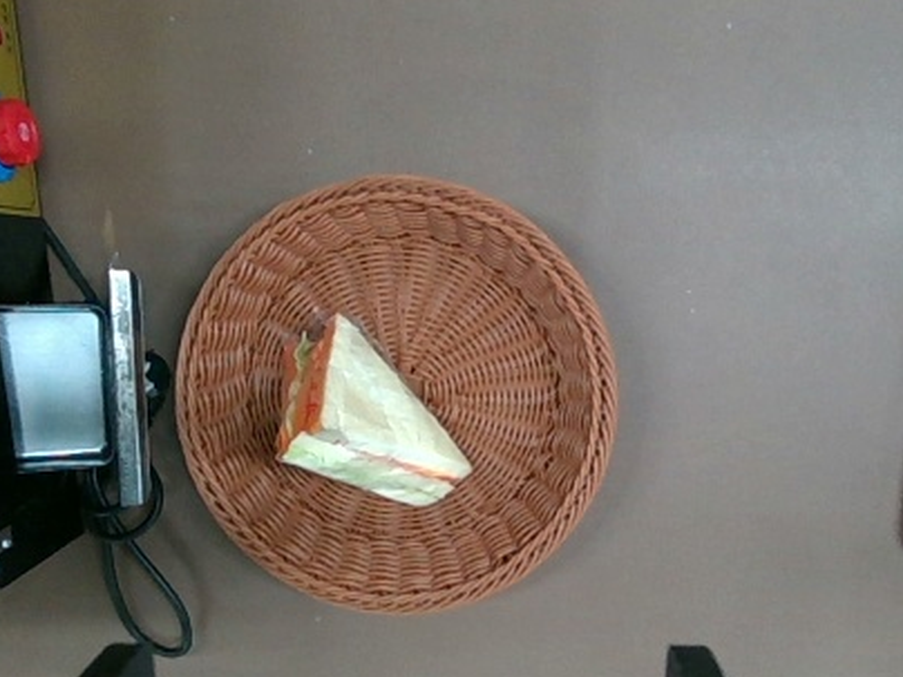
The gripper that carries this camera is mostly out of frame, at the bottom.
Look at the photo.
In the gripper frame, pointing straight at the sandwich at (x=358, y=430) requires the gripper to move down.
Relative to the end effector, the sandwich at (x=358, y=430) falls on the left.
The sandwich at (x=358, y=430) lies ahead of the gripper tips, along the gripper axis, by 350 millimeters.
